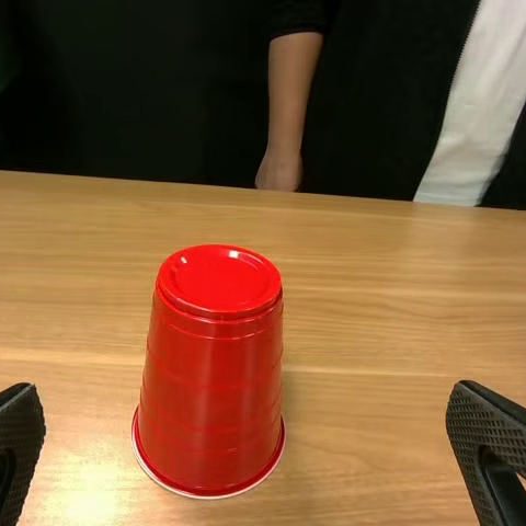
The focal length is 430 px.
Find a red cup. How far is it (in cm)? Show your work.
Position in the image: (208, 430)
Edge pixels: (208, 246), (208, 498)
Size in pixels = 498 - 246 = 252 px
True size ~ 13.6 cm
Depth = focal length * true size / size in pixels = 430 * 13.6 / 252 = 23.2 cm
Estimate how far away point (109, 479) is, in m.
0.23
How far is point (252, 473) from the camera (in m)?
0.23
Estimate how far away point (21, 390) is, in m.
0.08
